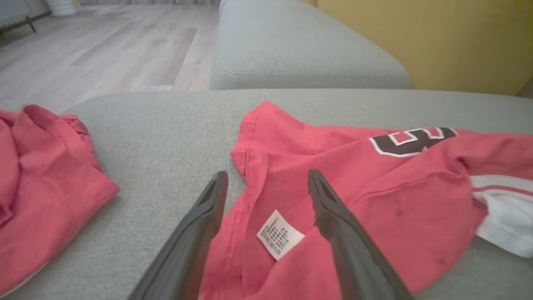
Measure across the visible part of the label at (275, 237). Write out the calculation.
Actual size ≈ 2.3 cm
Edge pixels: (265, 247), (289, 224)
Apparent size = √((289 − 265)² + (247 − 224)²) = 33 px
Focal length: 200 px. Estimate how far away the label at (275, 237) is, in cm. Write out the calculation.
Depth = focal length × actual size / apparent size = 200 × 2.3 / 33 = 13.9 cm
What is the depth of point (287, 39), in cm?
58.6
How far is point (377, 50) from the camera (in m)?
0.634
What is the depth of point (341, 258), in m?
0.068
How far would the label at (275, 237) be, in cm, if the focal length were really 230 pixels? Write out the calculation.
Depth = focal length × actual size / apparent size = 230 × 2.3 / 33 = 16.0 cm
